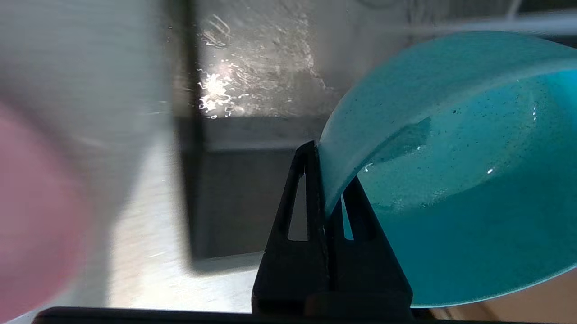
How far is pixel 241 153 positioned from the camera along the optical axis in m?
0.439

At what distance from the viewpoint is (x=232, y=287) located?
0.273m

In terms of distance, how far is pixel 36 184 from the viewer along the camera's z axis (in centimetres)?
18.1

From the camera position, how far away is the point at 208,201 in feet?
1.172

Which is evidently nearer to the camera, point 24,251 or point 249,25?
point 24,251

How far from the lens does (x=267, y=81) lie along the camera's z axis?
0.417m

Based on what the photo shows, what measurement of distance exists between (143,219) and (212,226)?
0.404ft

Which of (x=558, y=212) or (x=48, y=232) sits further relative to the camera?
(x=48, y=232)

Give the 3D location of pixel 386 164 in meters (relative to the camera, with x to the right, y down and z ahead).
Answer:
(0.054, -0.002, 0.161)

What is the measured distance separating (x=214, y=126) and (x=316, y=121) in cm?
15.8

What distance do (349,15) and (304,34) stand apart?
0.070 meters

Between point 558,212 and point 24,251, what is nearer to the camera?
point 558,212

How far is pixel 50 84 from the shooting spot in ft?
0.674

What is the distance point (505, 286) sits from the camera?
14.0cm

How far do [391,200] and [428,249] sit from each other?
33 mm

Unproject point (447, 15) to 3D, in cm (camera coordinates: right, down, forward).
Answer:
(24.7, -23.5, 44.5)

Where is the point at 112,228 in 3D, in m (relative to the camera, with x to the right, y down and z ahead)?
(-0.124, 0.043, 0.205)

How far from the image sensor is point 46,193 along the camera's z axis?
182mm

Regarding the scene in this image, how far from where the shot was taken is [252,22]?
1.235 ft

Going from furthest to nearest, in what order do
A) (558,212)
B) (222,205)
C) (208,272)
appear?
1. (222,205)
2. (208,272)
3. (558,212)

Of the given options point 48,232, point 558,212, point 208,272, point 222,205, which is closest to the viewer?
point 558,212

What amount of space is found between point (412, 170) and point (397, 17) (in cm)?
35.9

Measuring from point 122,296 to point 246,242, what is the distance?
122 millimetres
